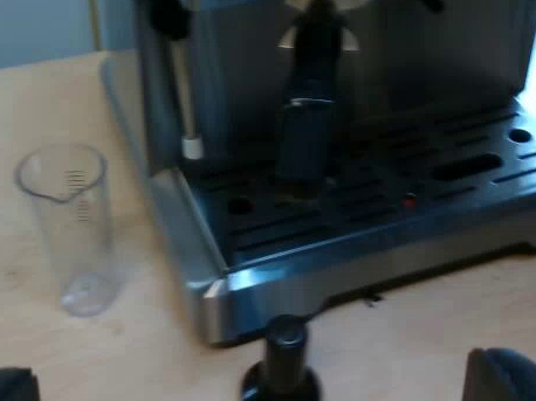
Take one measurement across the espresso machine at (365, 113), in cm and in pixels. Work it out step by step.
True size ≈ 31.8 cm
Endpoints: (132, 158), (523, 83)
Apparent size = sqrt((523 - 132)^2 + (158 - 83)^2) = 398 px
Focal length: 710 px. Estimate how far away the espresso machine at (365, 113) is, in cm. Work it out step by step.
Distance from the camera = focal length * true size / apparent size = 710 * 31.8 / 398 = 56.7 cm
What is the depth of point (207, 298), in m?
0.43
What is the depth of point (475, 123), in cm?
54.2
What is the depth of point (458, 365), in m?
0.45
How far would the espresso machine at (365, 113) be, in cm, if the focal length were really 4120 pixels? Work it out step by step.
Distance from the camera = focal length * true size / apparent size = 4120 * 31.8 / 398 = 329.2 cm
